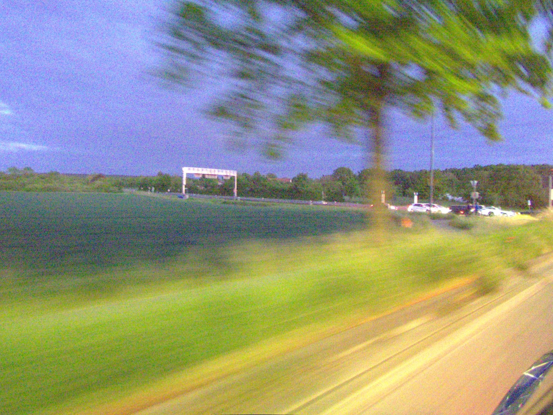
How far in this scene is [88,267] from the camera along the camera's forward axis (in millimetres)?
11585

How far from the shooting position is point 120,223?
26870 mm

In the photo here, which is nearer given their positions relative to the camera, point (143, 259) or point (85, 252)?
point (143, 259)

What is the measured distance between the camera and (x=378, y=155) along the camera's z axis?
6646mm

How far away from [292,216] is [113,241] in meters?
21.4

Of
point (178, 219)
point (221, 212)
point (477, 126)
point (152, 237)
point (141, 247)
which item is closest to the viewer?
point (477, 126)

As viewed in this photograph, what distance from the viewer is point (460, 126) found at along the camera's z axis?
9.20m

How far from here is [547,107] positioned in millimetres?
7934

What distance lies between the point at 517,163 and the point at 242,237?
83214 millimetres

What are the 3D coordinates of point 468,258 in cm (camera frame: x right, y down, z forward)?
(294, 75, 543)

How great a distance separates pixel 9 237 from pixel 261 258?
1489 centimetres

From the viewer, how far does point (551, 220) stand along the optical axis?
11.9 metres

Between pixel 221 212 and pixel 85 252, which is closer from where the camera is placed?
pixel 85 252

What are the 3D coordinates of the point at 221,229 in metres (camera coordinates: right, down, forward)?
(-3.93, 1.47, 24.00)

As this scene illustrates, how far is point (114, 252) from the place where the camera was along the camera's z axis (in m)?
14.3

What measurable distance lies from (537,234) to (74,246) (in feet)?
58.6

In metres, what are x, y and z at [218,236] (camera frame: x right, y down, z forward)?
(-3.55, 1.68, 20.87)

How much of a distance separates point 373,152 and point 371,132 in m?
0.38

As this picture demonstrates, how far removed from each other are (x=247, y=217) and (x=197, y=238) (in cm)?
1753

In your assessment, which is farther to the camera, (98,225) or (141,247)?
(98,225)

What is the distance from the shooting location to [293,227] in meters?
25.9

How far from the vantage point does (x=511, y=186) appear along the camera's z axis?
80616mm

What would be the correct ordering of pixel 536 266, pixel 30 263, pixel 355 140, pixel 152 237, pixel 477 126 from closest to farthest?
pixel 536 266, pixel 477 126, pixel 355 140, pixel 30 263, pixel 152 237
